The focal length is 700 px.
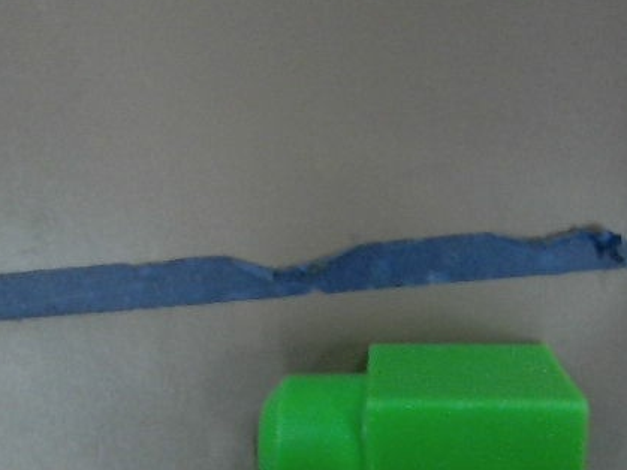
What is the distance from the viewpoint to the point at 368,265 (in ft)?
0.484

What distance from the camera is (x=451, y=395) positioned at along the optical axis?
4.70 inches

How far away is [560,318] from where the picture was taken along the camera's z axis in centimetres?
14.6

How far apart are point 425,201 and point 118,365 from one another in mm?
76

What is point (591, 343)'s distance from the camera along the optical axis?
146mm

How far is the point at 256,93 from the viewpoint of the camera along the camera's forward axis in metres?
0.144

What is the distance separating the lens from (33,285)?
15.4 cm

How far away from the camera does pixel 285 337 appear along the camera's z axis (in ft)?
0.498

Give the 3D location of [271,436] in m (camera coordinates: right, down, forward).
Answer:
(-0.008, 0.037, 0.128)

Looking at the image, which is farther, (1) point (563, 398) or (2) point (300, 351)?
(2) point (300, 351)

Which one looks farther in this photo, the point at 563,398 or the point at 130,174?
the point at 130,174

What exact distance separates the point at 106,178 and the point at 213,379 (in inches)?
1.92

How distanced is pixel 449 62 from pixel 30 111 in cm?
8.7

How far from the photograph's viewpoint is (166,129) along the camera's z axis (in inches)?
5.77

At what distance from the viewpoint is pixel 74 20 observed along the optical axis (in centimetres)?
14.5

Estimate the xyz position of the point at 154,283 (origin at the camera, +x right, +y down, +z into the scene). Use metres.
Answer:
(-0.034, 0.011, 0.152)

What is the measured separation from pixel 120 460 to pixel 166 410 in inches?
0.65

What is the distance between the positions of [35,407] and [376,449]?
84 millimetres

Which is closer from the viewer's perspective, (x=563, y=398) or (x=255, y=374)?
(x=563, y=398)

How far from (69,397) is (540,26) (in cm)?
12.8

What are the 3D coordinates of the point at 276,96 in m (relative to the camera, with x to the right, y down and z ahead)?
(-0.008, -0.028, 0.144)
